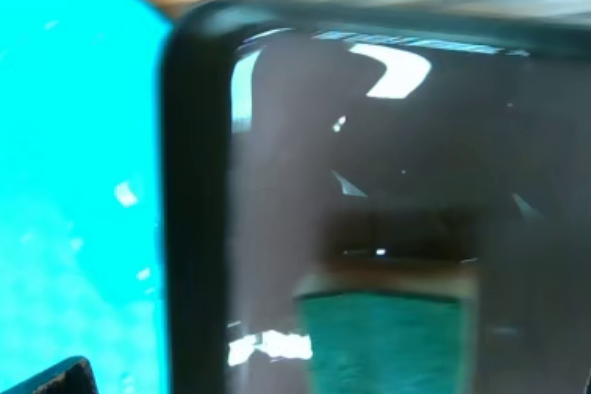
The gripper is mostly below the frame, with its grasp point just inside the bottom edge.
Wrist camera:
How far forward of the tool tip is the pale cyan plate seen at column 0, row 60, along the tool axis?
About 12.7 cm along the axis.
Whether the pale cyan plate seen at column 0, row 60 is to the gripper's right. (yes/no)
No.
